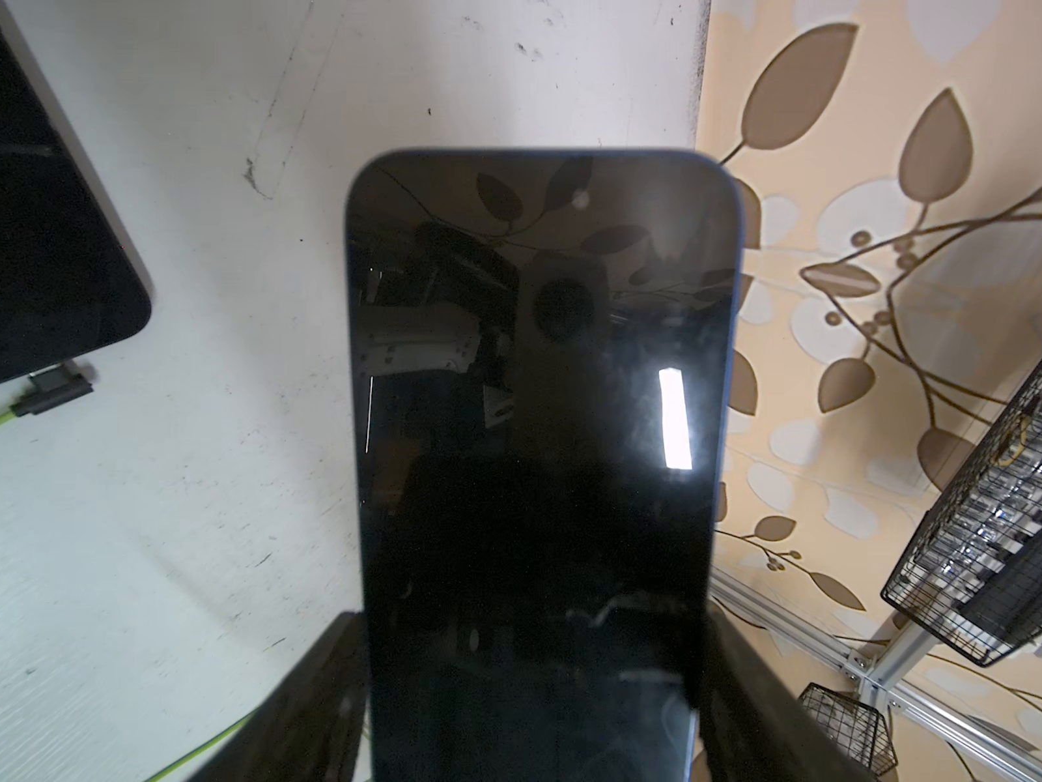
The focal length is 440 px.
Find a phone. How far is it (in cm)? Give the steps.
Location: (544, 281)
Edge pixels: (357, 465), (718, 465)
Size in the image = 718 - 357 = 361 px
Actual size ≈ 7.0 cm
Depth = focal length · actual size / size in the image = 440 · 7.0 / 361 = 8.5 cm
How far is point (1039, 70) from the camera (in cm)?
33.7
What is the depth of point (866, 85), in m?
0.396
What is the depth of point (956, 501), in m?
0.385
